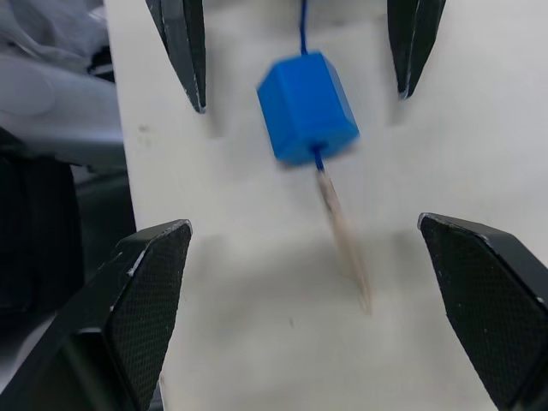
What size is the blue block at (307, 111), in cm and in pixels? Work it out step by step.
True size ≈ 3.4 cm
Endpoints: (292, 58), (318, 148)
Size in pixels = √((318 - 292)² + (148 - 58)²) = 94 px
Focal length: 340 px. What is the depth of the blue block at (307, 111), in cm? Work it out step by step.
Depth = focal length · true size / size in pixels = 340 · 3.4 / 94 = 12.3 cm
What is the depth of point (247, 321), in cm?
11.9
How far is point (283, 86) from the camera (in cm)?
11.9
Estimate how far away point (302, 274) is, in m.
0.124
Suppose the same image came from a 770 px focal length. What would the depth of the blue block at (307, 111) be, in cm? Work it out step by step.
Depth = focal length · true size / size in pixels = 770 · 3.4 / 94 = 27.9 cm
